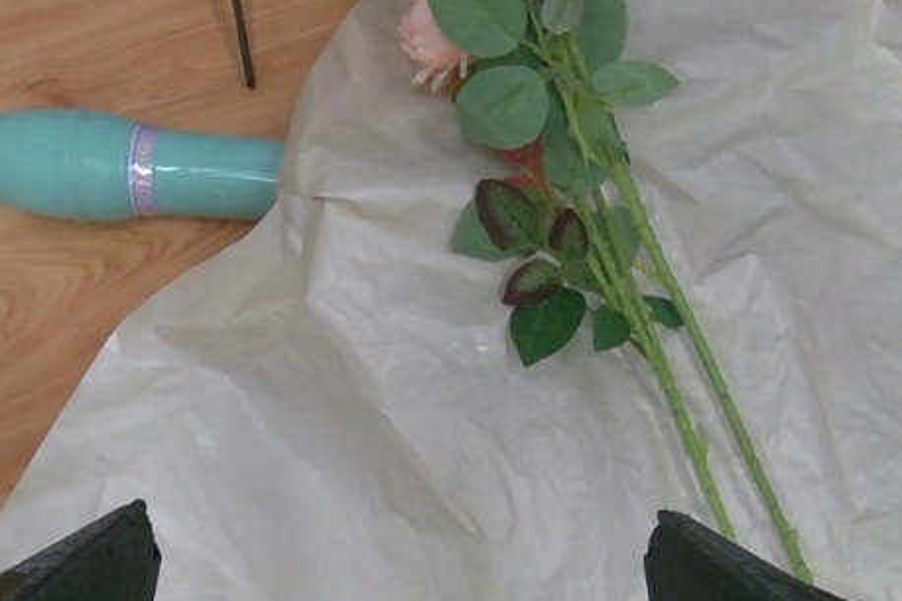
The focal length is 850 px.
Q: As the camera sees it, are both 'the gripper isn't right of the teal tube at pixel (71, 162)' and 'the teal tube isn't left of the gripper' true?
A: No.
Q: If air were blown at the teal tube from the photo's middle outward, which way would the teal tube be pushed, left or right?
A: Left.
